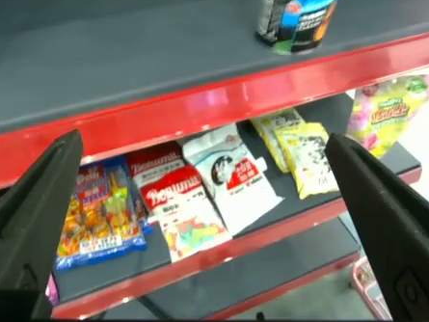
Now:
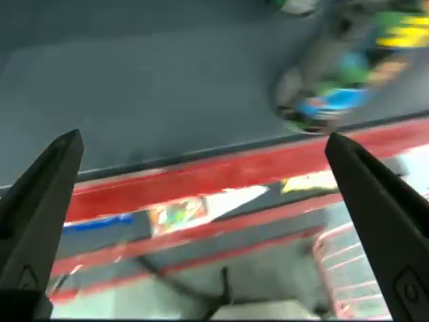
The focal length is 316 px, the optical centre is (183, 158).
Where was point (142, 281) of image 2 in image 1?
out of view
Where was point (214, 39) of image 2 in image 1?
[194, 8]
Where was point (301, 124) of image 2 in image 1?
[286, 45]
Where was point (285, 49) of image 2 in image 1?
[259, 7]
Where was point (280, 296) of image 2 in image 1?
out of view
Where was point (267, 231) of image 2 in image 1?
[297, 266]
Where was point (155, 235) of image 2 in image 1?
[175, 261]
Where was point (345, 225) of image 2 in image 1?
hidden
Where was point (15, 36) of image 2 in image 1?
[18, 26]
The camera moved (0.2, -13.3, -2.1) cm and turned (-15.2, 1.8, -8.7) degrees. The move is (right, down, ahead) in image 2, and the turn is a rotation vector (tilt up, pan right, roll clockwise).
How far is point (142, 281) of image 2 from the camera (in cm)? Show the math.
Same point in image 1: out of view, so can't triangulate
Depth ≈ 104.2 cm
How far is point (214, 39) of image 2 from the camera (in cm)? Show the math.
Same point in image 1: (194, 8)
Lens distortion: small
With the camera's turn undone = (194, 8) rotated by (15.2, -1.8, 8.7) degrees = (219, -108)
Shift in y = -108 − 39 = -147 px
Pixels from centre = -108 − 158 = -266 px
Depth = (focal length × move down − pixels from centre × move ahead) / shift = (316 × (-13.3) − (-266) × (-2.1)) / (-147) = (-4202.8 − 558.6) / (-147) = -4761.4 / (-147) = 32.4 cm
